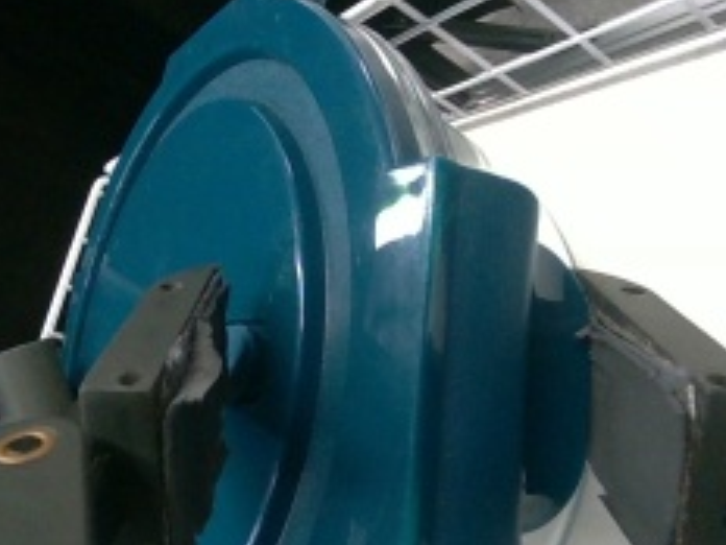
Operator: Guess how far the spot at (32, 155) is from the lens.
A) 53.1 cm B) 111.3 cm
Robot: B)
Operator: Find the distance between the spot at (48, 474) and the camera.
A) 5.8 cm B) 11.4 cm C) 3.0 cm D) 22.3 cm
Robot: A)
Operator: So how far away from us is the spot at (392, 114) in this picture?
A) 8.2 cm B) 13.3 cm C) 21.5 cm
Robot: A)
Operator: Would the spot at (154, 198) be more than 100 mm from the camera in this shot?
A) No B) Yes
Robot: B)
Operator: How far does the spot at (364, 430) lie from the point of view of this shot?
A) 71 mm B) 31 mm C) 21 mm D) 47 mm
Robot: A)
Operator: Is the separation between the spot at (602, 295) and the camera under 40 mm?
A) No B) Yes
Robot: A)
